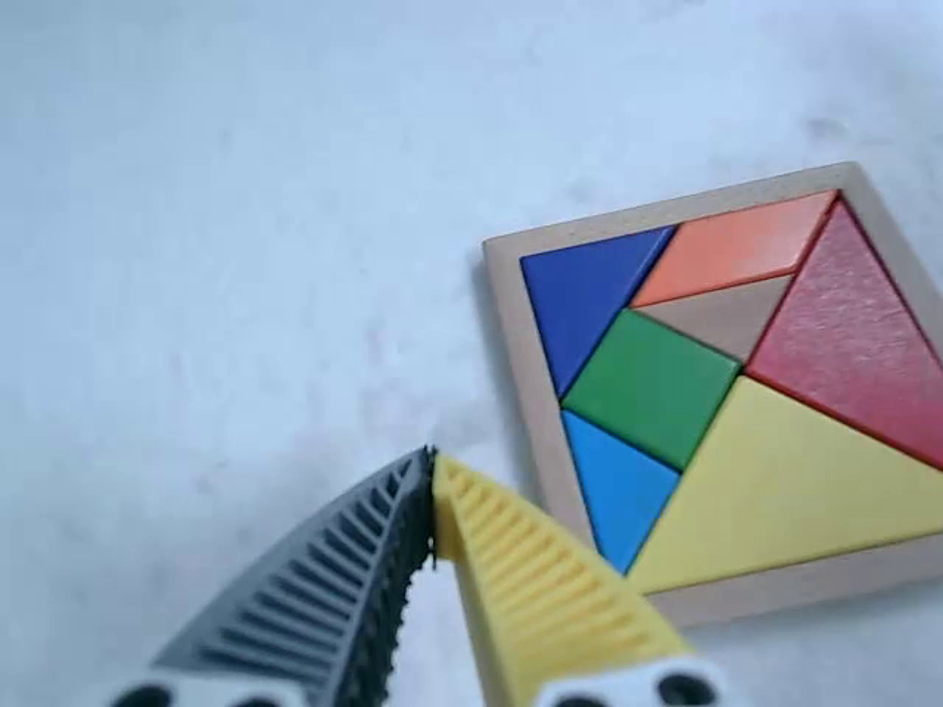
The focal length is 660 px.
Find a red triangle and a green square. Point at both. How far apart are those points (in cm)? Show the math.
Red triangle: at (843, 346), depth ≈ 17.8 cm
Green square: at (653, 386), depth ≈ 17.7 cm
Offset across the image ≈ 5.2 cm
Depth offset = 17.8 − 17.7 = 0.1 cm
Total distance = √(offset across the image² + depth offset²) = √(5.2² + 0.1²) = 5.2 cm
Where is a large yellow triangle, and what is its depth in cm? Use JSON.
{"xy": [784, 485], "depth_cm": 16.7}
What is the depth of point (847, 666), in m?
0.150
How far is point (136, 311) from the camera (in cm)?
21.7
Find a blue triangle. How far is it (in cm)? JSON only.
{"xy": [626, 486], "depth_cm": 16.6}
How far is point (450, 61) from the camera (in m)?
0.257
